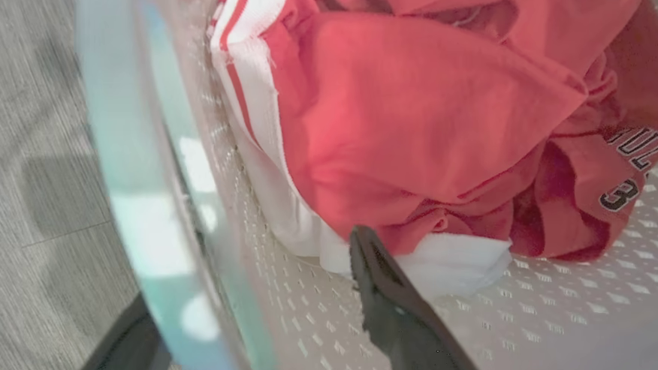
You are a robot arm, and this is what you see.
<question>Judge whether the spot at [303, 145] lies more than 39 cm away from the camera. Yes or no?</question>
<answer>no</answer>
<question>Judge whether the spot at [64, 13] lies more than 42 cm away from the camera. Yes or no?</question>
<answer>no</answer>
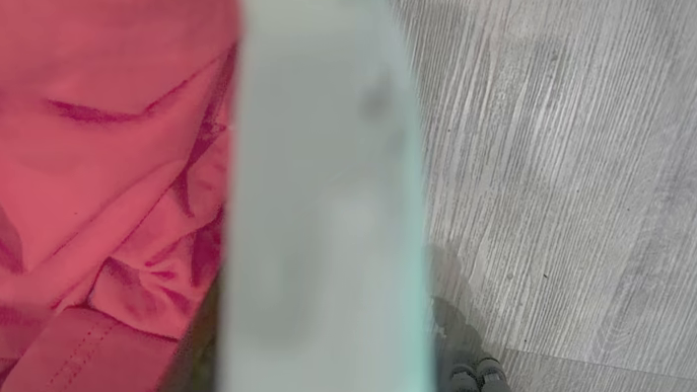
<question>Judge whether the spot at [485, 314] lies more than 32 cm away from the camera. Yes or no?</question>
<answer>yes</answer>
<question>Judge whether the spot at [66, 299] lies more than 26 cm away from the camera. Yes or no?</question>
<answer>no</answer>
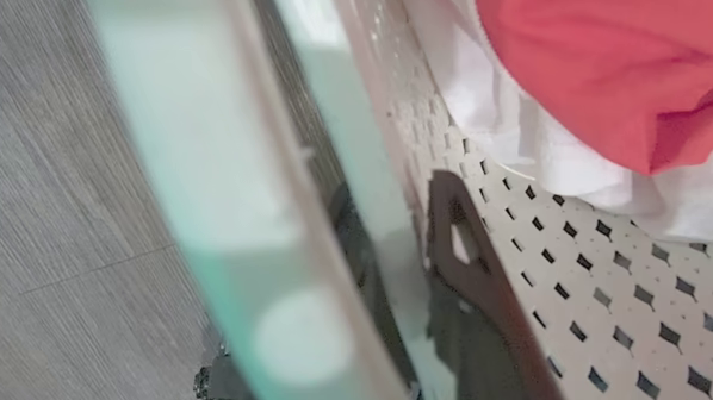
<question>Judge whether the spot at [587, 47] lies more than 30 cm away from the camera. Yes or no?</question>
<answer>no</answer>
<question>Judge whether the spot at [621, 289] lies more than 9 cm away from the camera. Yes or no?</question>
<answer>yes</answer>
